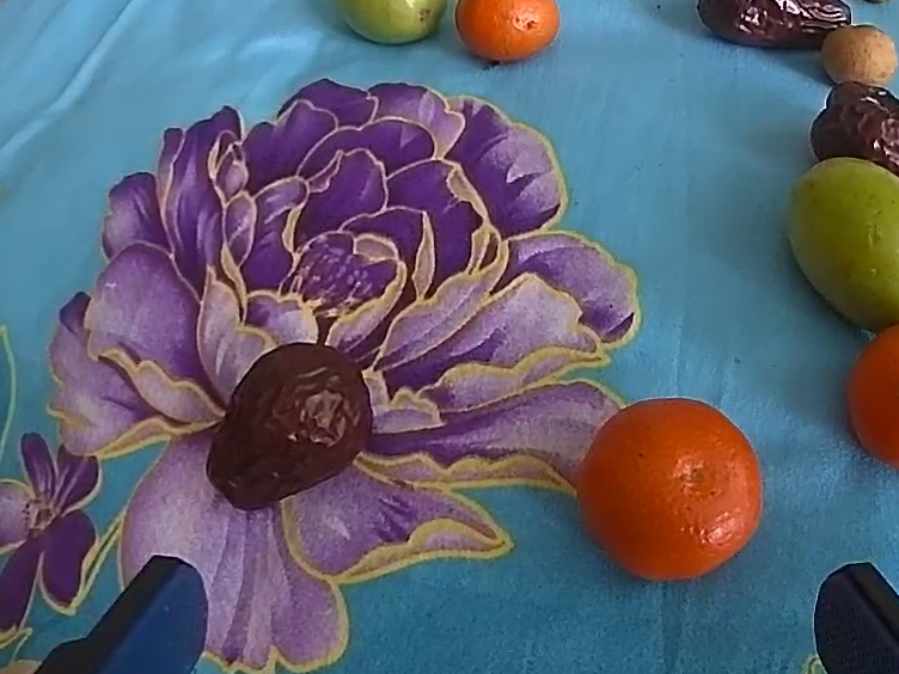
Q1. If you had to point to where the dark brown wrinkled date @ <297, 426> isn't, would you point left or right of centre?
A1. right

Q2. Which side border of the image, right or left, has more space between it and the green fruit @ <867, 243>?
A2. left

Q3. Which half, top or bottom, does the orange @ <668, 485> occupy after the frame is given a three-quarter turn clockwise?
A3. top

Q4. With col = int(2 * x / width), which index would the orange @ <668, 485> get, column 1 or column 0?
A4. column 1

Q5. In image pixel coordinates, with x growing rightward, does the green fruit @ <867, 243> have a larger x value than the dark brown wrinkled date?
A5. yes

Q6. Ranking the objects by how close they appear to the image's bottom edge, closest first, does the green fruit @ <867, 243> rank above the dark brown wrinkled date?
A6. no

